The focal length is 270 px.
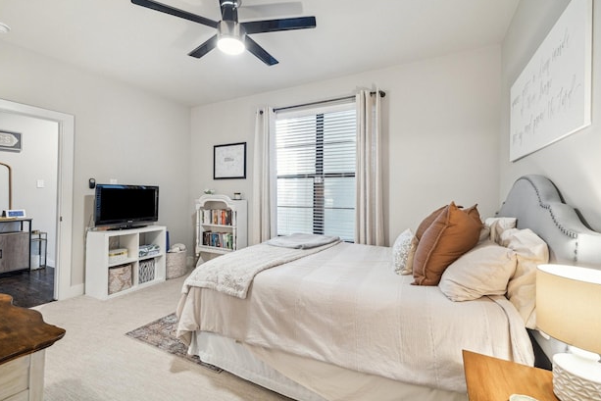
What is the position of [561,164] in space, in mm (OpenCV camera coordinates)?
(1362, -188, 1431)

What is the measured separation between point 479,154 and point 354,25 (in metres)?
1.77

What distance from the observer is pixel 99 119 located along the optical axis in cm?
347

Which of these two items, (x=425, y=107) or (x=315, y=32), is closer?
(x=315, y=32)

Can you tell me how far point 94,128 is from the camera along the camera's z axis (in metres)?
3.43

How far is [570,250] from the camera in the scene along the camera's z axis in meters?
1.11

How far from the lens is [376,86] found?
326 cm

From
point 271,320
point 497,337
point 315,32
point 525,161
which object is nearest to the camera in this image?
point 497,337

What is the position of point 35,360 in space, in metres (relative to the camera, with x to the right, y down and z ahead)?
(-0.79, 0.48, 0.82)

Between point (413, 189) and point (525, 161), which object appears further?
point (413, 189)

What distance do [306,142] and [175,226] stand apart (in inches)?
99.9

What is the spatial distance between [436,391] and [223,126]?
417 cm

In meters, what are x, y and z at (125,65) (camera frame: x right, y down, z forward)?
(-2.01, -1.55, 3.17)

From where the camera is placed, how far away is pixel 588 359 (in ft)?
2.78

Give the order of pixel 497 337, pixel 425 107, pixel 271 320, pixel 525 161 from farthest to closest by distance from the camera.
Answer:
pixel 425 107 → pixel 525 161 → pixel 271 320 → pixel 497 337

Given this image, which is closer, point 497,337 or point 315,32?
point 497,337

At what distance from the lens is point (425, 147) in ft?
9.98

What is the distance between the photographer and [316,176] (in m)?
3.74

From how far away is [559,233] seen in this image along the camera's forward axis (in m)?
1.20

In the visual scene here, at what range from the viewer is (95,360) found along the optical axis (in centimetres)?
200

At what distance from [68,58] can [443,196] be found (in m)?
4.37

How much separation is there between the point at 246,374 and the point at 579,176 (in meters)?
2.11

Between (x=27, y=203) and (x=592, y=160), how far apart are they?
21.8 ft
